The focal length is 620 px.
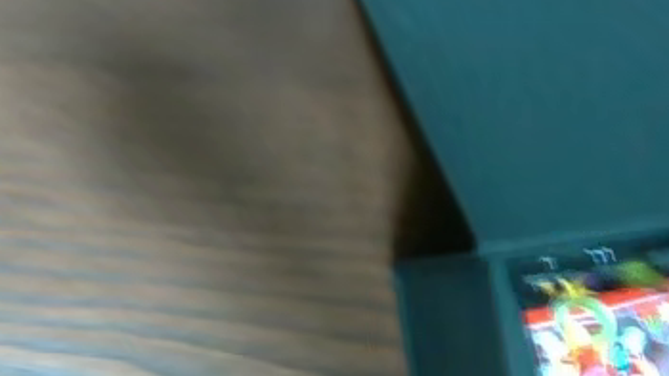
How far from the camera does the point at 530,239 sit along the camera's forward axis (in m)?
0.232

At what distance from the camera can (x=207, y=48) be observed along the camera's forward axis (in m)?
0.297

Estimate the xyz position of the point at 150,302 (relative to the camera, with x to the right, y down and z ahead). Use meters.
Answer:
(-0.083, 0.051, 0.269)

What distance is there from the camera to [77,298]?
0.259 metres

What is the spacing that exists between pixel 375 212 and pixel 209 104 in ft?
0.316

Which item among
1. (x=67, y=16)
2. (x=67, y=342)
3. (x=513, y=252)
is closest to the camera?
(x=513, y=252)

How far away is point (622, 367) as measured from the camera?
315 millimetres

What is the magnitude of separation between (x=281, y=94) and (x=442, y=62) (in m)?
0.076

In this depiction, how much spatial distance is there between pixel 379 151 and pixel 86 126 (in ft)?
0.464

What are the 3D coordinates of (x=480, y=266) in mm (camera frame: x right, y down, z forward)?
(51, 28, 228)

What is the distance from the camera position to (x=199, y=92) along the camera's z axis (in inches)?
11.49

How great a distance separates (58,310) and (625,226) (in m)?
0.232

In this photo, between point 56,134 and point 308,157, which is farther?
point 308,157

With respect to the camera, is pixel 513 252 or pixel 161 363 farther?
pixel 161 363

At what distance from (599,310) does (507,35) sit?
0.456 ft

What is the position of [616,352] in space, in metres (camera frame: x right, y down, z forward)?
(0.134, 0.079, 0.315)

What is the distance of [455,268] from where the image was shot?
24.4cm

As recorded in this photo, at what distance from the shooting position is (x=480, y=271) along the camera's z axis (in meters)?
0.228

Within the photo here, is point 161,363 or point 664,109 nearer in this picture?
point 161,363

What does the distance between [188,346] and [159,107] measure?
111 mm

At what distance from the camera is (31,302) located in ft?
0.828

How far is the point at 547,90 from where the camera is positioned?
0.286 metres

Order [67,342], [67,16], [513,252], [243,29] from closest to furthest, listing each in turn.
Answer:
[513,252] → [67,342] → [67,16] → [243,29]
